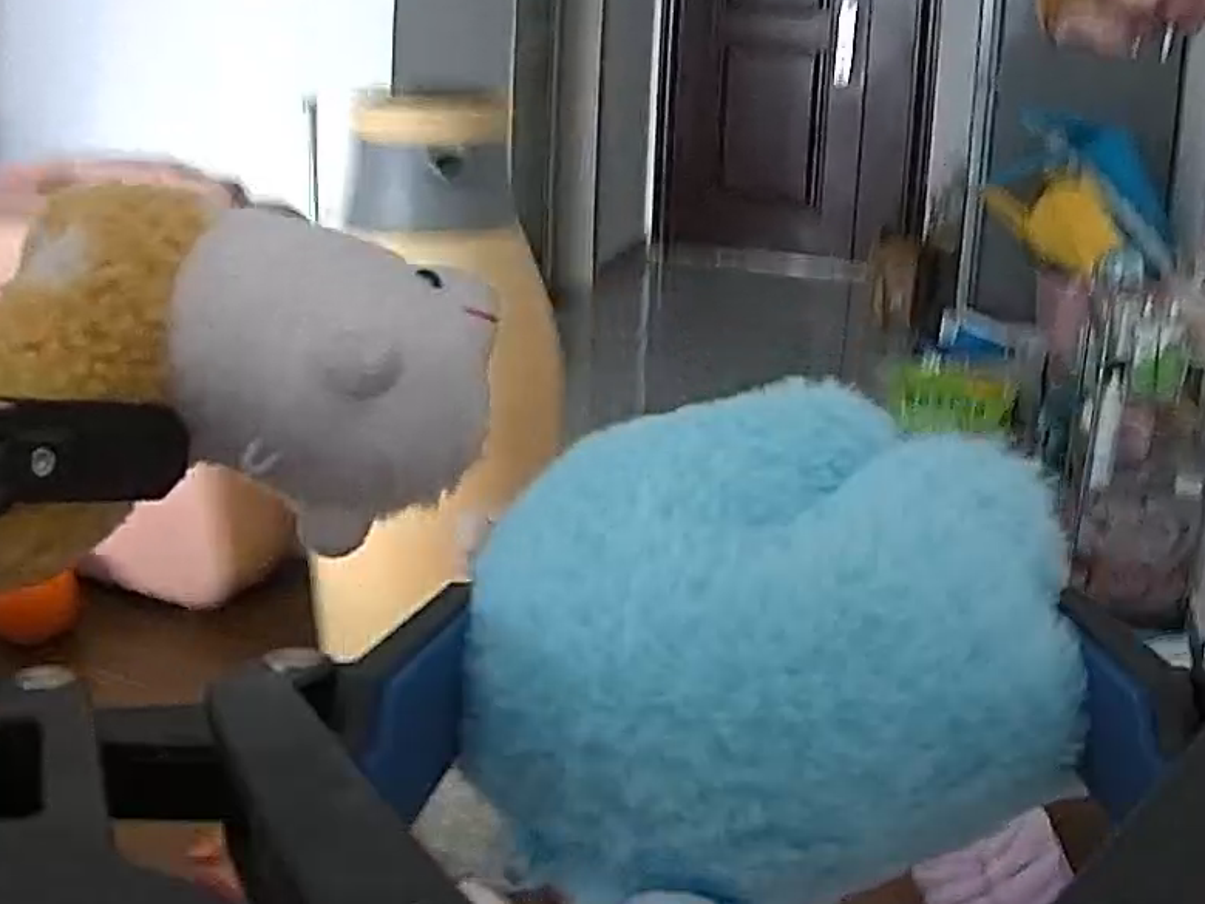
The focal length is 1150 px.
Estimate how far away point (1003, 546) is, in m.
0.13
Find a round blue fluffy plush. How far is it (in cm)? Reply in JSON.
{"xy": [776, 660], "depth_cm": 11.8}
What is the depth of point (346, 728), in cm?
10.4
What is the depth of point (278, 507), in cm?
65.2
